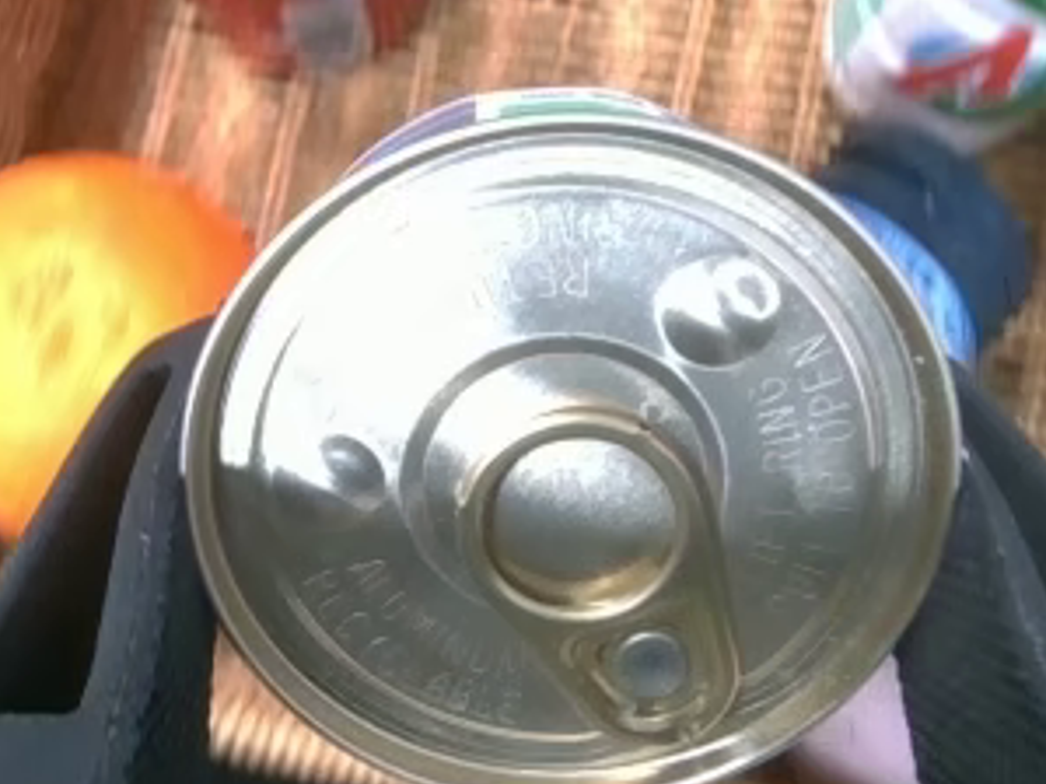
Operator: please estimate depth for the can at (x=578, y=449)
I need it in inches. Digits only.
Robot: 3.6
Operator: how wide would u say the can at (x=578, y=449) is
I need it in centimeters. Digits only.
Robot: 6.1
